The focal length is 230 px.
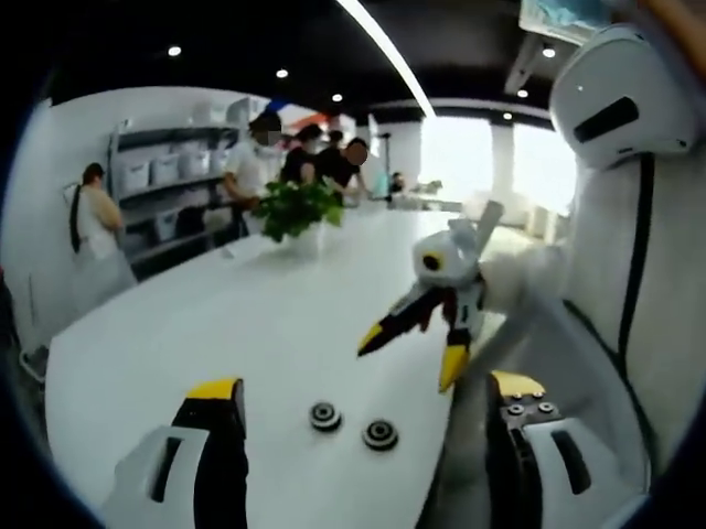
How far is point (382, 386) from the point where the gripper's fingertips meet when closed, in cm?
24.3

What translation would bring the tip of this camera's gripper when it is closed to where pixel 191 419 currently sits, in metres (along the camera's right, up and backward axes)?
(-0.067, 0.002, 0.059)

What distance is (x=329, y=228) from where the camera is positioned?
1.35 metres

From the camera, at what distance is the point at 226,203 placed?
254.8 centimetres

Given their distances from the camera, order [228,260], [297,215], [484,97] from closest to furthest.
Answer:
[297,215] → [228,260] → [484,97]

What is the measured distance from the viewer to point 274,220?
821 millimetres

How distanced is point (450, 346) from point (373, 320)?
279 millimetres

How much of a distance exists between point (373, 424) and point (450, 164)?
5210 millimetres

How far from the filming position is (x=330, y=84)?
343.3cm

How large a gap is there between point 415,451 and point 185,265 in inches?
44.85

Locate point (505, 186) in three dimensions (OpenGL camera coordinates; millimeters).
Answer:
(3098, 1747, -4060)

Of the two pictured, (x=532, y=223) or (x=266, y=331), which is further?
(x=532, y=223)

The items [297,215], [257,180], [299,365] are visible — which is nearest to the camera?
[299,365]

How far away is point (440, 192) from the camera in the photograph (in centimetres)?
389.7

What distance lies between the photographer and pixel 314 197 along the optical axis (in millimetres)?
812

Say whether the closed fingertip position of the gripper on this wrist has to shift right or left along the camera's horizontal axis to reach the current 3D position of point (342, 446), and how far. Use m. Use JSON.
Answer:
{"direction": "left", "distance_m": 0.025}

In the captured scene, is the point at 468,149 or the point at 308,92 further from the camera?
the point at 468,149

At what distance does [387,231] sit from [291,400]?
1.02 m

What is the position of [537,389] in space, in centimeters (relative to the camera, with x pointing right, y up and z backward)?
(7.8, -5.3, -7.0)

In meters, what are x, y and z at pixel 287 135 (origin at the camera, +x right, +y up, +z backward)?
(-0.988, 1.822, -2.700)

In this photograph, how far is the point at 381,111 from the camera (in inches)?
182.60

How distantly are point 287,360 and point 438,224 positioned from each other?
4.116ft

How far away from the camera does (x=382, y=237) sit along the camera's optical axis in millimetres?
1106

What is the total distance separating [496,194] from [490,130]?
144.1 cm

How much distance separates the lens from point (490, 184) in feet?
13.78

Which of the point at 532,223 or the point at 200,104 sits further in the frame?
the point at 532,223

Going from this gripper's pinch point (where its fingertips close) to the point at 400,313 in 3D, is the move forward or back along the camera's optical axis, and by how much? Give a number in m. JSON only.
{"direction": "forward", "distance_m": 0.171}
